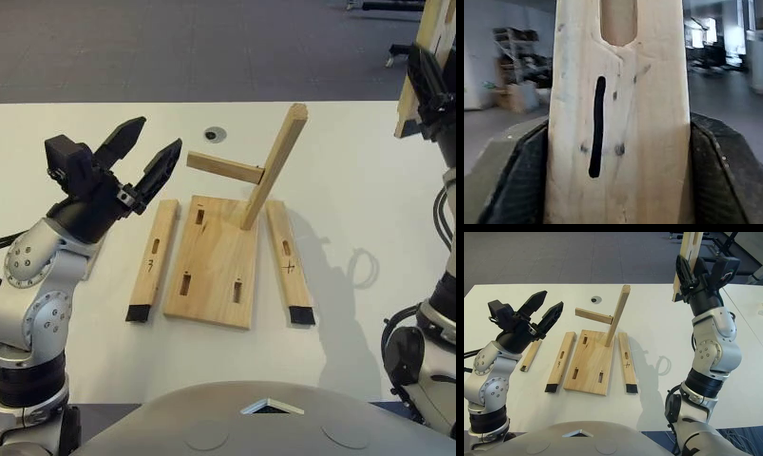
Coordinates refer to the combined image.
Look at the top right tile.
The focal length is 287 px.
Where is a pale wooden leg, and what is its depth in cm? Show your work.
Pixel: (619, 55)
Edge pixels: (552, 93), (688, 93)
Size in the image = 688 - 552 = 136 px
Real size ≈ 3.9 cm
Depth = focal length * real size / size in the image = 287 * 3.9 / 136 = 8.2 cm
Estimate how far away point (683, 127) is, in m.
0.079
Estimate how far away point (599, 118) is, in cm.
8.0
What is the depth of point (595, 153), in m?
0.078
